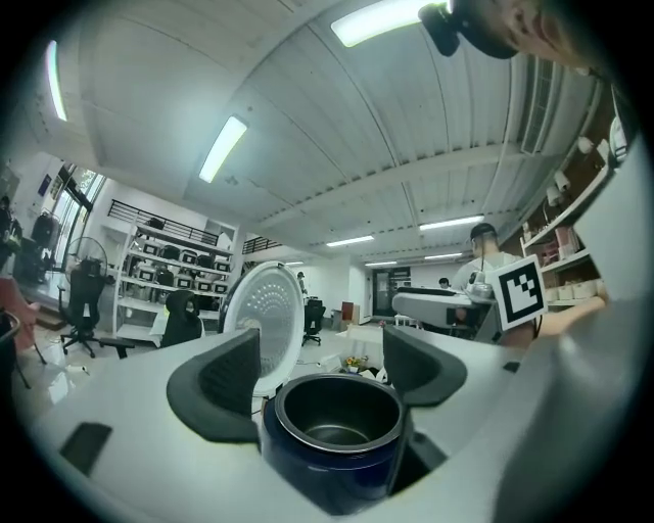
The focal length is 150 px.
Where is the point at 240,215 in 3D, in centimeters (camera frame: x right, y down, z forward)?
(-200.8, -97.6, 337.0)

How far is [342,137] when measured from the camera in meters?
1.493

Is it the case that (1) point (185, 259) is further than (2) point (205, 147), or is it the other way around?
(1) point (185, 259)

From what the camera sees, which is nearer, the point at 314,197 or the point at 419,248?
the point at 314,197

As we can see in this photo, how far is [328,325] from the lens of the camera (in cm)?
520.7

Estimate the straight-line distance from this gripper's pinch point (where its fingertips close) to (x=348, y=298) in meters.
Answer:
5.399

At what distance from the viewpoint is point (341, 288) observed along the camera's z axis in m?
5.435

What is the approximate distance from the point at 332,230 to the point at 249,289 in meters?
3.897

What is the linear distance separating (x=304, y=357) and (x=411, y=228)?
3788 mm

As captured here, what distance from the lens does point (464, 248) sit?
413.7cm

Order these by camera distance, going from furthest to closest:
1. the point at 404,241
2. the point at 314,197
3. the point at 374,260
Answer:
the point at 374,260, the point at 404,241, the point at 314,197

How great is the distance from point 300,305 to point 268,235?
3.969 meters

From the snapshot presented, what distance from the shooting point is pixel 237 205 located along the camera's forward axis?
2987mm

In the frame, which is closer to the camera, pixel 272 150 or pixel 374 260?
pixel 272 150

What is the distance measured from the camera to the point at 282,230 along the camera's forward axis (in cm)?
421.9

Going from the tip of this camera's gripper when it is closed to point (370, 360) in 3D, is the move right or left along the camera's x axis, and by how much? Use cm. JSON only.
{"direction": "right", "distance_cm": 44.9}

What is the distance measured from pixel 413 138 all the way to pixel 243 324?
7.148 ft

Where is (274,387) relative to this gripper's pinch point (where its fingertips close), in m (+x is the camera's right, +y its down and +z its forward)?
(-0.106, 0.206, 0.129)

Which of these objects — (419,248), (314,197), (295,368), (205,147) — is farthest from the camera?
(419,248)

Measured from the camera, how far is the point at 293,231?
426.7 cm

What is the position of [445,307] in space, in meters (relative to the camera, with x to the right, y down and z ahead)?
(0.132, 0.058, 0.139)

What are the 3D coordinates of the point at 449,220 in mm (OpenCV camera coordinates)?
(2236, -638, 2287)

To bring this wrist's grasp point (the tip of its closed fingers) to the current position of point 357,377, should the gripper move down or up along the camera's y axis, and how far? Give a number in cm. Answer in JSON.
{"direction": "down", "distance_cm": 24.5}

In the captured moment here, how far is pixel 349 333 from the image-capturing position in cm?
158.1

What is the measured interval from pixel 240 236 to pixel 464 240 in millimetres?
6447

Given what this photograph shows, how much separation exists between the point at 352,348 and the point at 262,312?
156.1 cm

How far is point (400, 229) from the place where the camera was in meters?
3.673
